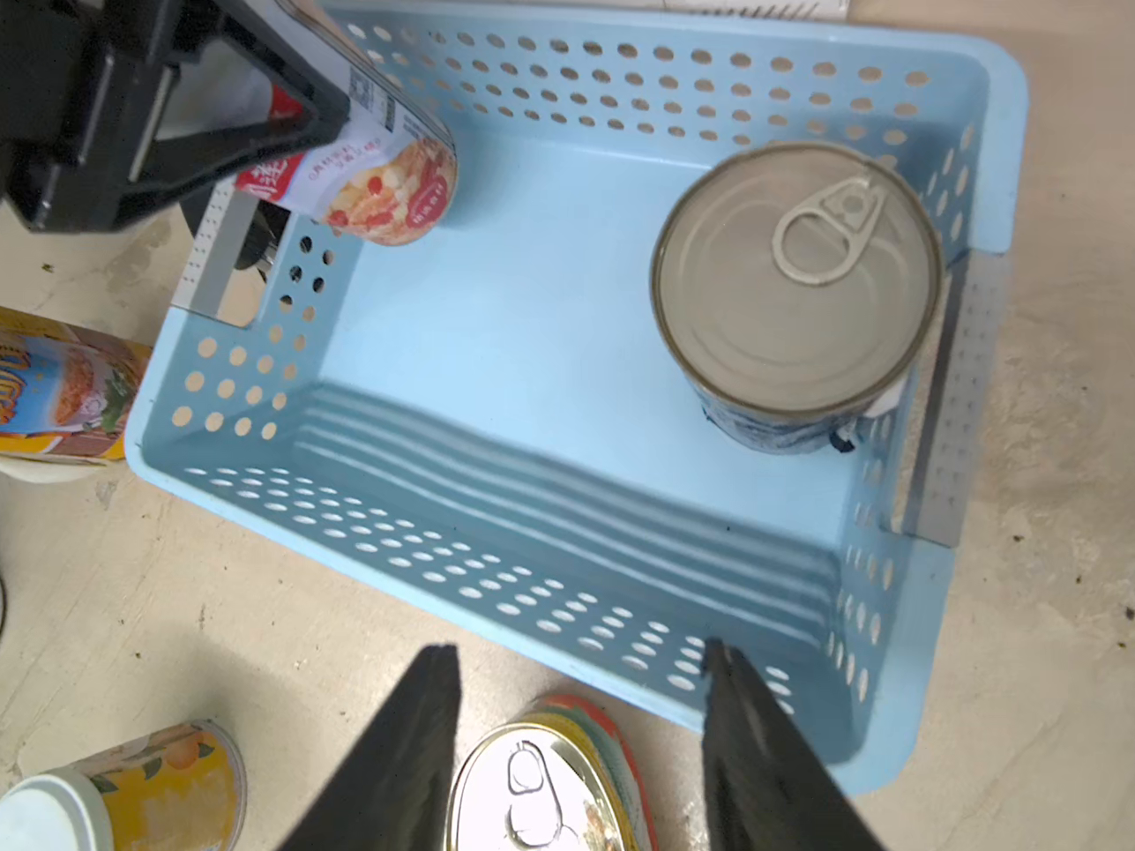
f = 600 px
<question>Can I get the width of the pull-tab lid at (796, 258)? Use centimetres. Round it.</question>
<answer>About 7 cm.</answer>
